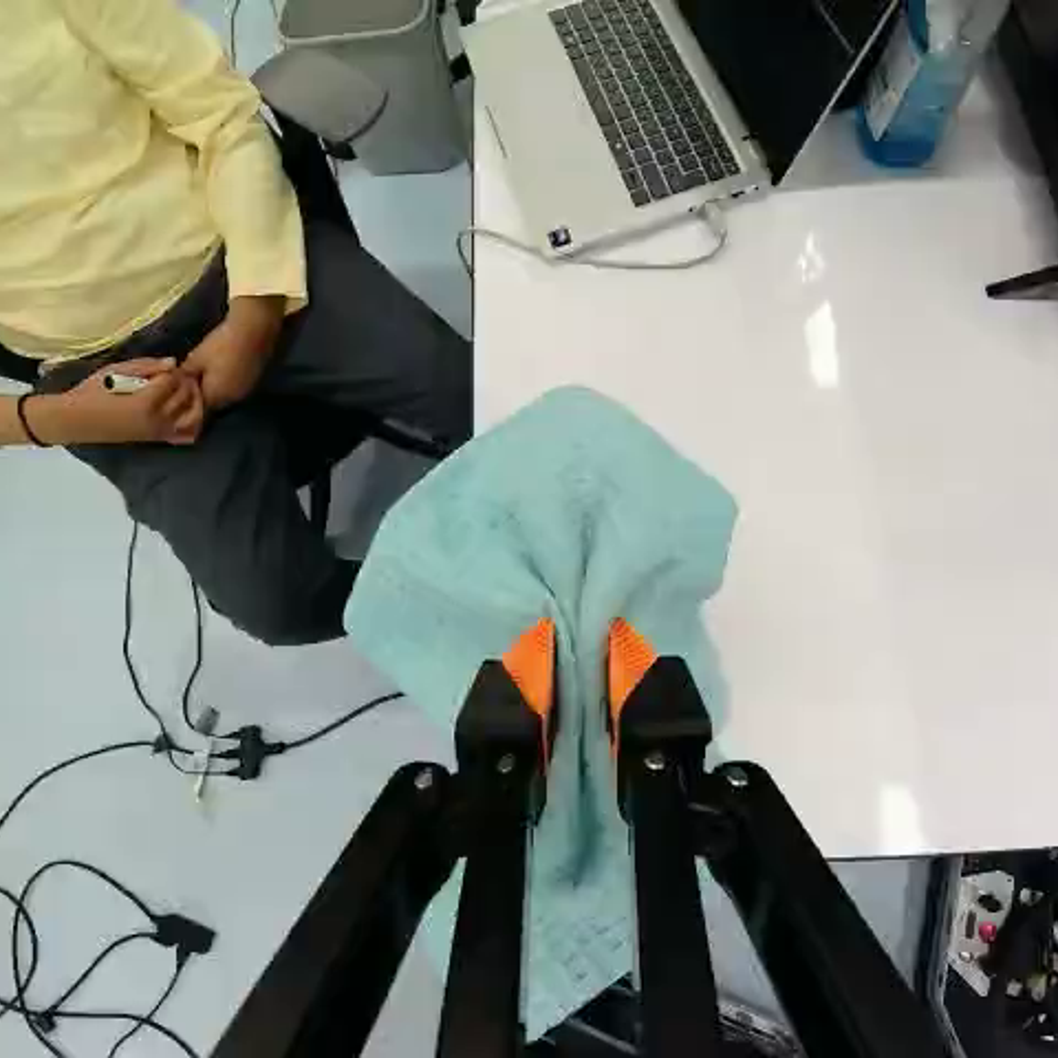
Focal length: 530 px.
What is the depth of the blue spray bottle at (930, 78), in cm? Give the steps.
Physical size ≈ 7.5 cm
Endpoints: (881, 56), (964, 93)
Size in the image = √((964 - 881)² + (93 - 56)²) = 91 px
Depth = focal length · physical size / size in the image = 530 · 7.5 / 91 = 43.7 cm
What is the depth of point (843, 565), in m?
0.397
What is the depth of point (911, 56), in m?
0.407
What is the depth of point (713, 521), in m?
0.201
